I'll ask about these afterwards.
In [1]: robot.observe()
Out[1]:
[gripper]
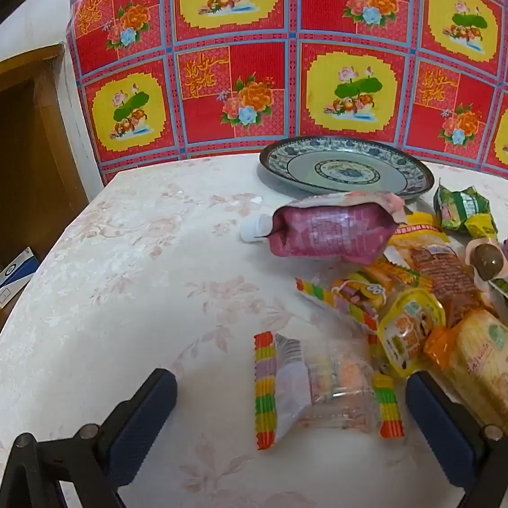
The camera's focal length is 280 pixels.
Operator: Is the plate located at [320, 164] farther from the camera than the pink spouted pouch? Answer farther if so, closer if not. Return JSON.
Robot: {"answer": "farther"}
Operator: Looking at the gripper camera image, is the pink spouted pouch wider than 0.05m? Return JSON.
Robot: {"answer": false}
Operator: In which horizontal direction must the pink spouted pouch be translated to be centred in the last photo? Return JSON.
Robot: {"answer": "left"}
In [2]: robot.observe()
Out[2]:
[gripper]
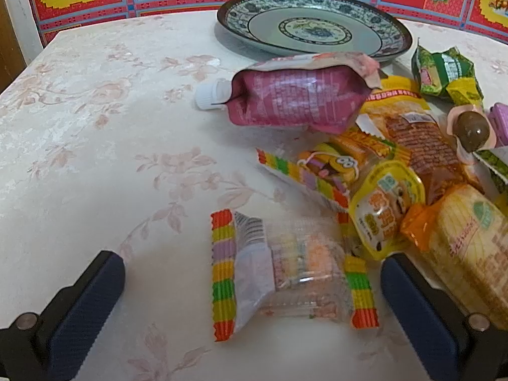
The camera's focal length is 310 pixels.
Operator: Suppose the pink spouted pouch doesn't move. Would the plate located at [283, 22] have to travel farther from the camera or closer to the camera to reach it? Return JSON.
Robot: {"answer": "closer"}
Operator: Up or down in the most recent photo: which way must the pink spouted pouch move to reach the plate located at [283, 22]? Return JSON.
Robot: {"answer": "up"}
